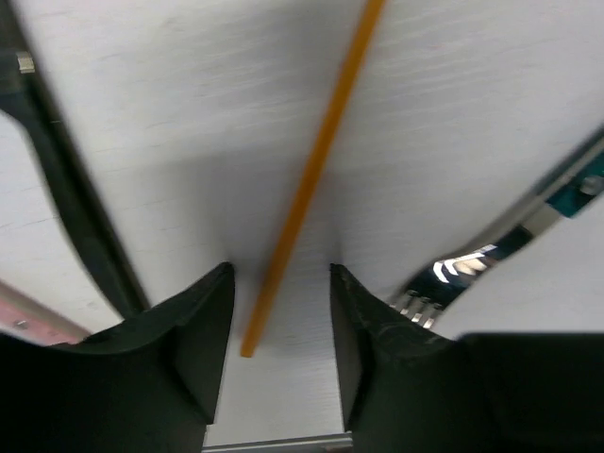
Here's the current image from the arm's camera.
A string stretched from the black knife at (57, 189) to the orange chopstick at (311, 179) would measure 3.5 in.
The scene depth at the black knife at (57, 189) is 5.0 in.
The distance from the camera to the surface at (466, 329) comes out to 6.6 in.
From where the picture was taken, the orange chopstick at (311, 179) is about 5.0 in away.
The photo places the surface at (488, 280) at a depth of 5.9 in.
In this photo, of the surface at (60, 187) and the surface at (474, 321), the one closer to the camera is the surface at (60, 187).
